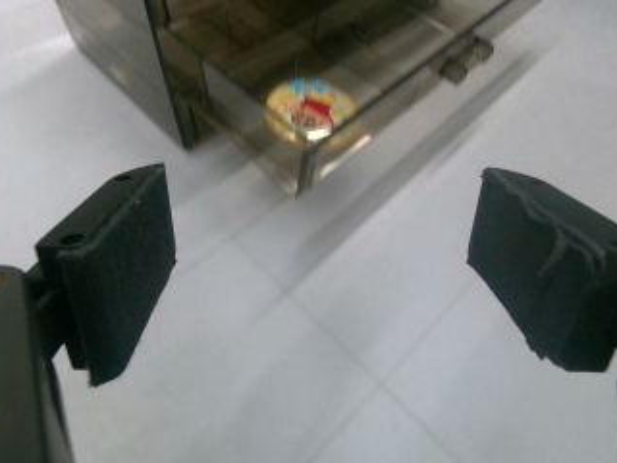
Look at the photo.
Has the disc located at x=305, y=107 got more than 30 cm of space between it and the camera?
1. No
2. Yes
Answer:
1
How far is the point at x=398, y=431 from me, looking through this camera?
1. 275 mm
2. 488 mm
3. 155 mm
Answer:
3
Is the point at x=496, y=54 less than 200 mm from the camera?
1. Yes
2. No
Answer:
2
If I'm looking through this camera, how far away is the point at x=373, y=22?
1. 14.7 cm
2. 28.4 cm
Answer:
2
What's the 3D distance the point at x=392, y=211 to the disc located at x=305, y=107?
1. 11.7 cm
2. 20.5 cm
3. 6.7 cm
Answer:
3
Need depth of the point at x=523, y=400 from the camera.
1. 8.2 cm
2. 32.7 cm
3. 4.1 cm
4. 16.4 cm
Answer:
4
